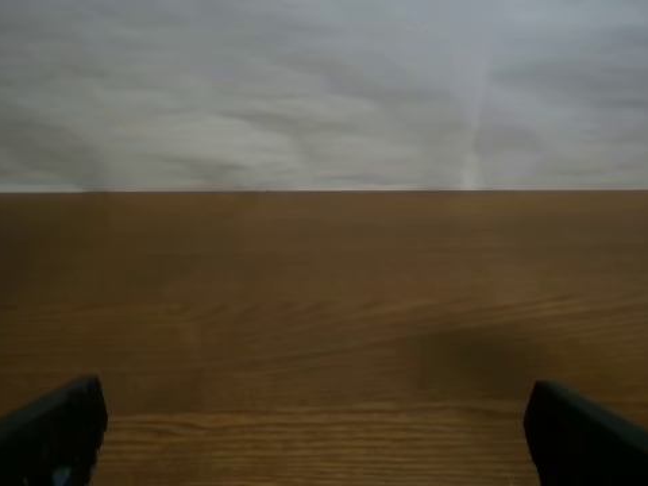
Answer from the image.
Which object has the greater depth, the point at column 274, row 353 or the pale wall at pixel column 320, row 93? the pale wall at pixel column 320, row 93
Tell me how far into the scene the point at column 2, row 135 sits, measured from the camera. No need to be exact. 0.58 m
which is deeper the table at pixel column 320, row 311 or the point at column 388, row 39 the point at column 388, row 39
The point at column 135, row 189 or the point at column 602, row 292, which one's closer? the point at column 602, row 292
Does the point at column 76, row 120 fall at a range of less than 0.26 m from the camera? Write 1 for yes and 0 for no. 0
